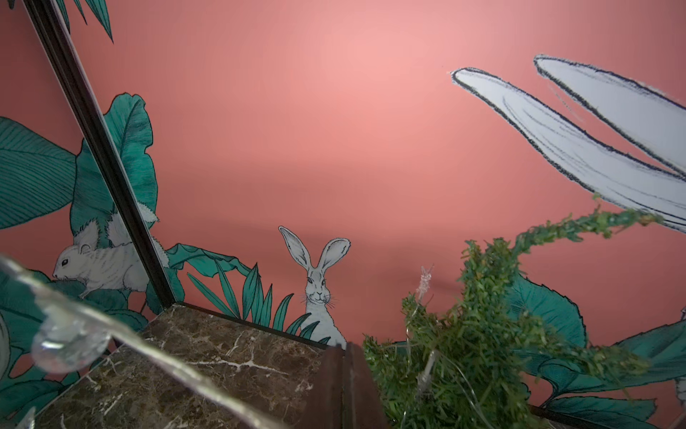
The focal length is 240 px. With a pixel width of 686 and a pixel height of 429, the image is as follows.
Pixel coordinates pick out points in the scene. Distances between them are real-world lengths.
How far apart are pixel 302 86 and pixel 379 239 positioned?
0.956ft

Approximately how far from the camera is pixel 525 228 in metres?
0.38

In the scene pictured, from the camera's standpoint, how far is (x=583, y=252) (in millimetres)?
361

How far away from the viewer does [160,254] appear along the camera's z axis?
71.4cm

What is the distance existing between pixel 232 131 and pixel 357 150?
0.26m

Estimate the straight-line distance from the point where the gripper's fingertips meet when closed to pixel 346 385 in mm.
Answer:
21

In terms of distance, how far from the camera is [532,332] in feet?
0.50

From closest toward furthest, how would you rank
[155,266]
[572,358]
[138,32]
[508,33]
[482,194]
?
1. [572,358]
2. [508,33]
3. [482,194]
4. [138,32]
5. [155,266]

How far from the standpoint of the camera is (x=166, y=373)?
1.822 ft

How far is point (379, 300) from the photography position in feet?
1.72

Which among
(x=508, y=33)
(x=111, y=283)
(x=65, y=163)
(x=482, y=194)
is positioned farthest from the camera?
(x=111, y=283)

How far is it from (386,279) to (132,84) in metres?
0.66

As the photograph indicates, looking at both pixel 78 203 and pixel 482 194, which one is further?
pixel 78 203

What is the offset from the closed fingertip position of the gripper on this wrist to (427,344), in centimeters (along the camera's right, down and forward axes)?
(7.0, 4.3, 10.0)

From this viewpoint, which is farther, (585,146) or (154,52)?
(154,52)

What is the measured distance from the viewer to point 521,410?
13.1 centimetres

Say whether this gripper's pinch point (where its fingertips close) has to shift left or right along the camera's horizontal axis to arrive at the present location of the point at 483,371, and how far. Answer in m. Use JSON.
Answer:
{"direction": "right", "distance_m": 0.090}

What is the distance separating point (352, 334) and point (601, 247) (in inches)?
18.91

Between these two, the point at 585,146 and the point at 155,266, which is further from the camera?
the point at 155,266

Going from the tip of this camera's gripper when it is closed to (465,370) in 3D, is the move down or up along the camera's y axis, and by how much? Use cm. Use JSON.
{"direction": "down", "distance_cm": 4.3}

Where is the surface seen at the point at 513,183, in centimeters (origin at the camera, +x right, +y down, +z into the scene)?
(26.2, -5.1, 36.1)

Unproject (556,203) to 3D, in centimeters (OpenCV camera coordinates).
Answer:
(31.8, -2.3, 35.1)

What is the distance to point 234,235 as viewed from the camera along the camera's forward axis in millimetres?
591

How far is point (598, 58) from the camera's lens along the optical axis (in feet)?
0.93

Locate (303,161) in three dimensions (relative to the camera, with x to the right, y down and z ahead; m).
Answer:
(-0.069, -0.104, 0.460)

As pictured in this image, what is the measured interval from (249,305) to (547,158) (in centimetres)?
70.8

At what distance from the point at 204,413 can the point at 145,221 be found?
0.49 metres
